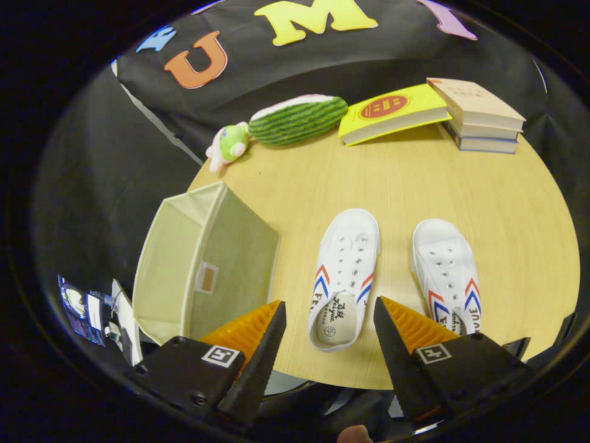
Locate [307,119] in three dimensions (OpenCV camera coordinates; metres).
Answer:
(0.021, -0.298, 0.440)

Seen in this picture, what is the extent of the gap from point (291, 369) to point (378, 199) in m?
0.36

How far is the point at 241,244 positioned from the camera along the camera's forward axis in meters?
0.30

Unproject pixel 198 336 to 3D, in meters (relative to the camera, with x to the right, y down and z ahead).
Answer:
(-0.135, 0.167, 0.191)

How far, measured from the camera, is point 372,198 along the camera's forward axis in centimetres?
34.2

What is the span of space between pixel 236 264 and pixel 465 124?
1.722 ft

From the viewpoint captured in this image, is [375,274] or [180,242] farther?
[180,242]

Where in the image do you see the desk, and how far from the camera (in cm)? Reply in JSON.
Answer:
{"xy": [409, 178], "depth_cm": 32.9}

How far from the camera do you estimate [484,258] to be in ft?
0.62

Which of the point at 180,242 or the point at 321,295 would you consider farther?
the point at 180,242

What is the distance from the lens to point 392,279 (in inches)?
9.70

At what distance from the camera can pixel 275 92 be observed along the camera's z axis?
0.58 metres

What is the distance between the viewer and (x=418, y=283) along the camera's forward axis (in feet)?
0.74

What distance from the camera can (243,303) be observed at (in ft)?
0.93

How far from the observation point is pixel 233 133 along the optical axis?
564 mm

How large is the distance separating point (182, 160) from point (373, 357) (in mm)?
1181

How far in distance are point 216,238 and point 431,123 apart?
58.7cm
